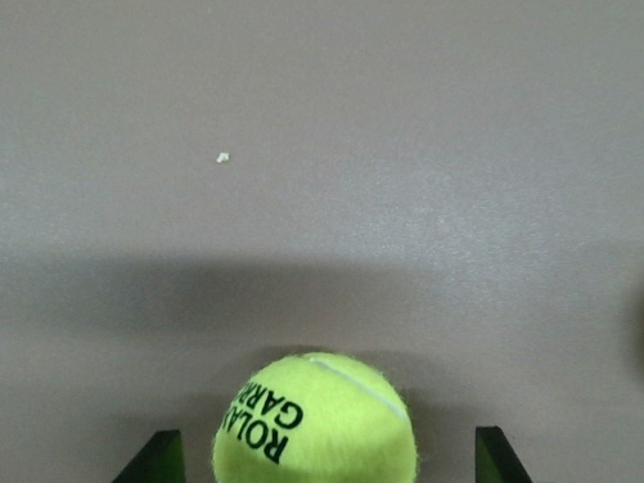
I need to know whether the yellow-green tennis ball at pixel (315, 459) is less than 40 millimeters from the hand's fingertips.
yep

